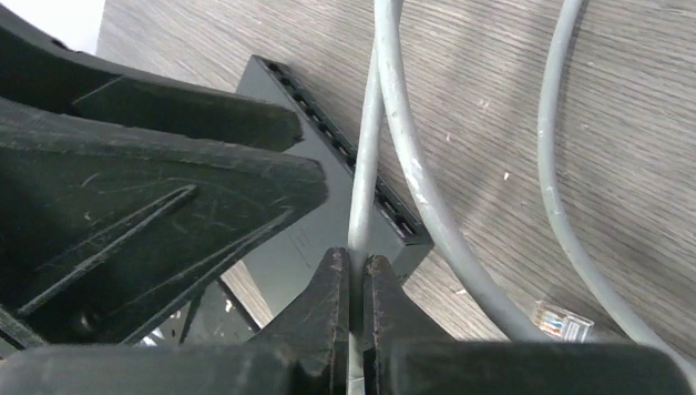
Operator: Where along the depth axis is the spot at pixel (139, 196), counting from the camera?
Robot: Approximately 12.2 centimetres.
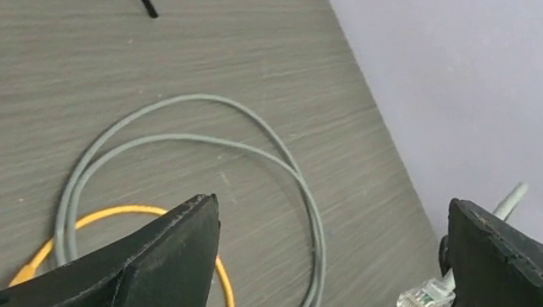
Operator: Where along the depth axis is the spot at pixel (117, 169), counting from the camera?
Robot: Approximately 49.3 centimetres.
